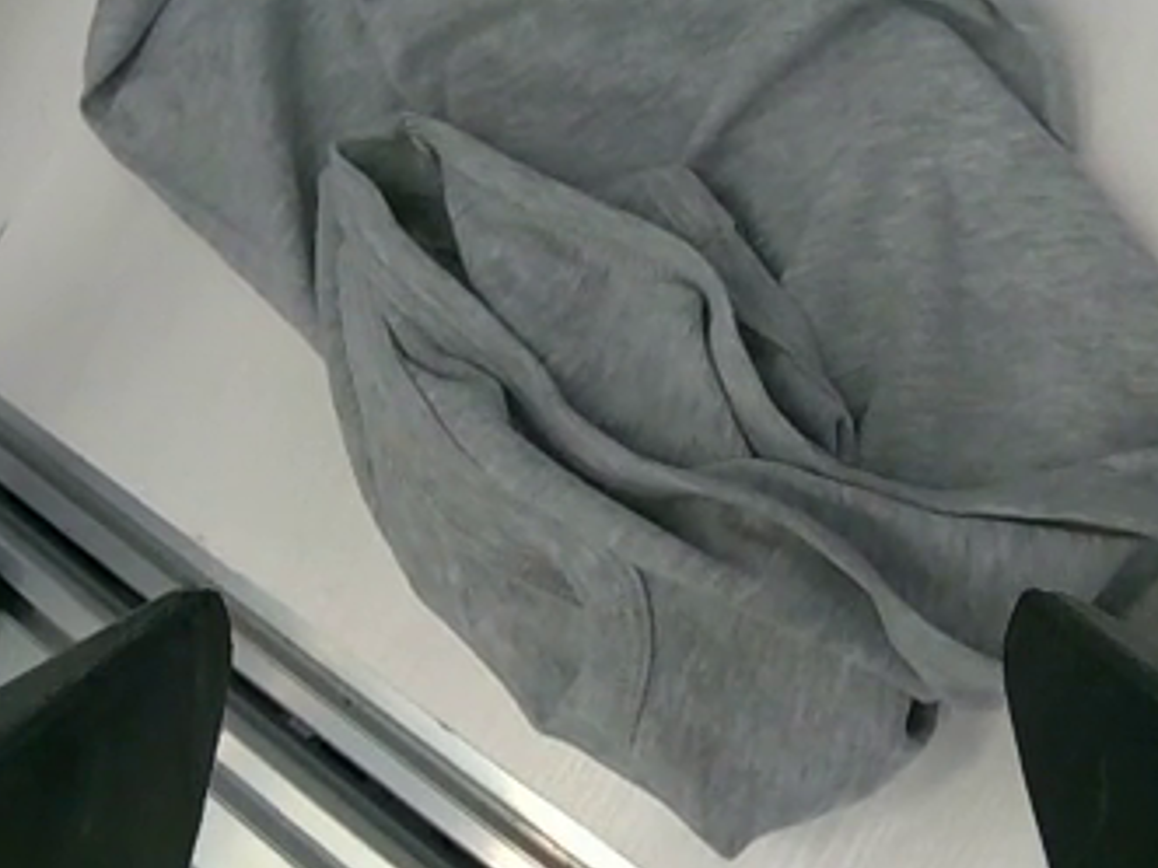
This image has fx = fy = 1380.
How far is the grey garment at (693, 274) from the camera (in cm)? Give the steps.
True span ≈ 20.3 cm
Edge pixels: (358, 471), (1052, 64)
Span in the image = √((1052 - 358)² + (471 - 64)²) = 805 px
Distance from the camera = focal length · true span / span in the image = 1380 · 20.3 / 805 = 34.8 cm
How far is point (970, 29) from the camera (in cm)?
34.3
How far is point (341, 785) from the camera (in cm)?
39.3
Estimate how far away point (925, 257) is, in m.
0.339
